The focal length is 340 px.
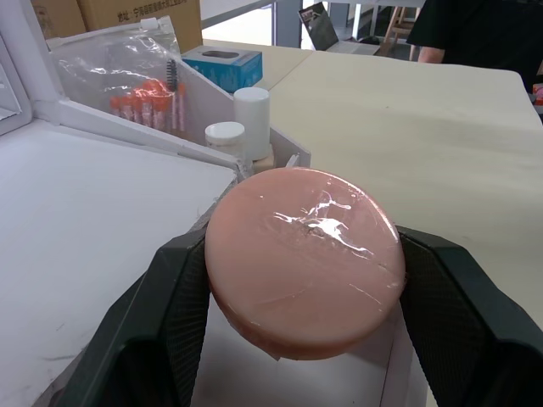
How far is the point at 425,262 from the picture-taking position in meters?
0.078

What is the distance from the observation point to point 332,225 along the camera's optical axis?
9.1 centimetres

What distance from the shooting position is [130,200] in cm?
13.3

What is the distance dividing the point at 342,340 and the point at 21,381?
2.98 inches

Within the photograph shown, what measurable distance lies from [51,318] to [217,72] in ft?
1.585

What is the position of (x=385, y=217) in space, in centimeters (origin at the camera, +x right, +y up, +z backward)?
(3.3, -0.5, -9.5)

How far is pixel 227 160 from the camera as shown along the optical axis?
0.497 ft

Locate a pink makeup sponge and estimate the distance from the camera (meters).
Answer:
(303, 257), 0.084 meters

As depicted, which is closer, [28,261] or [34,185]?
[28,261]

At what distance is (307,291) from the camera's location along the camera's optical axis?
0.078m

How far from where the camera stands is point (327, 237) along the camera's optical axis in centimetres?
8.8

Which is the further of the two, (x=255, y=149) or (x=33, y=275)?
(x=255, y=149)

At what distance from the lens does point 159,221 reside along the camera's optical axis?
12.3 cm

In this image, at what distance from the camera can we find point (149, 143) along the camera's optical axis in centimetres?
16.4

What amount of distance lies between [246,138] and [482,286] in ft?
0.605

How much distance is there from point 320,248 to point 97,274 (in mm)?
69

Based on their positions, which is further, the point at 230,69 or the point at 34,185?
the point at 230,69

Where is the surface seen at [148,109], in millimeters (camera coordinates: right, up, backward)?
(-90, 69, -253)
